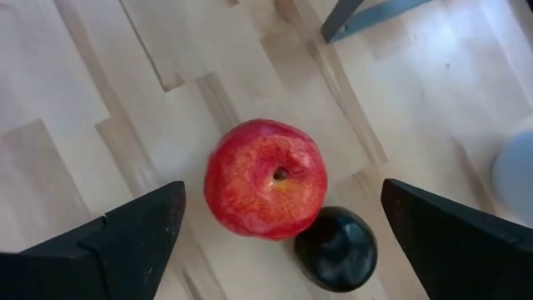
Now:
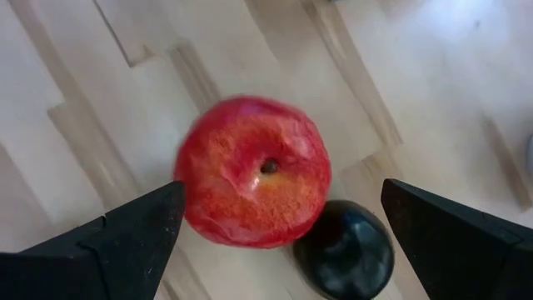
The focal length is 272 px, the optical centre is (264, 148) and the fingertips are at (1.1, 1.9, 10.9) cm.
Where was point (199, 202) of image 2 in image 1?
[227, 199]
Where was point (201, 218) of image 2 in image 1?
[227, 213]
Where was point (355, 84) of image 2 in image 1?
[347, 111]
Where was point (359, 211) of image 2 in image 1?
[350, 215]
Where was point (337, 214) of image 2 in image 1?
[331, 217]
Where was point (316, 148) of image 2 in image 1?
[316, 162]
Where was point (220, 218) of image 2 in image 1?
[242, 212]
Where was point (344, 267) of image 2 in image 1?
[336, 259]
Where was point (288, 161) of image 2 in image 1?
[295, 170]
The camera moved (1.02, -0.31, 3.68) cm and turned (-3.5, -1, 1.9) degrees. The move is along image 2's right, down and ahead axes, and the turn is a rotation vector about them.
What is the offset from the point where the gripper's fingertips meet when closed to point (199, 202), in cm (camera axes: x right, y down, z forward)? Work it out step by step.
In image 1: (227, 199)
Lens distortion: small
Corrected for the turn = (227, 199) rotated by (3.5, 1, -1.9) degrees = (234, 183)
Parallax in x = 234 - 199 = 35 px
Pixels from centre = 234 - 264 = -30 px
Depth = (focal length · move right - pixels from centre · move ahead) / parallax = (272 · 1.02 - (-30) · 3.68) / 35 = (277.44 - (-110.4)) / 35 = 387.84 / 35 = 11.1 cm
Right of the camera = (x - centre x) · depth / focal length = (199 - 264) · 11.1 / 272 = -2.7 cm
Down from the camera = (y - centre y) · depth / focal length = (202 - 148) · 11.1 / 272 = 2.2 cm
From the fingertips = (right, down, depth) - fingertips = (-2.7, 2.2, 11.1) - (1.1, 1.9, 10.9) = (-3.8, 0.3, 0.2) cm
If I closed now, would that point be between the fingertips? maybe
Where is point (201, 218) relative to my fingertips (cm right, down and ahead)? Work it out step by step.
In image 1: (227, 213)
Lens distortion: small
Corrected for the turn = (227, 213) rotated by (3.5, 1, -1.9) degrees = (234, 197)
Parallax in x = 234 - 201 = 33 px
Pixels from centre = 234 - 264 = -30 px
Depth = (focal length · move right - pixels from centre · move ahead) / parallax = (272 · 1.02 - (-30) · 3.68) / 33 = (277.44 - (-110.4)) / 33 = 387.84 / 33 = 11.8 cm
Right of the camera = (x - centre x) · depth / focal length = (201 - 264) · 11.8 / 272 = -2.7 cm
Down from the camera = (y - centre y) · depth / focal length = (218 - 148) · 11.8 / 272 = 3.0 cm
From the fingertips = (right, down, depth) - fingertips = (-2.7, 3.0, 11.8) - (1.1, 1.9, 10.9) = (-3.8, 1.1, 0.9) cm
If I closed now, would that point be between the fingertips? maybe
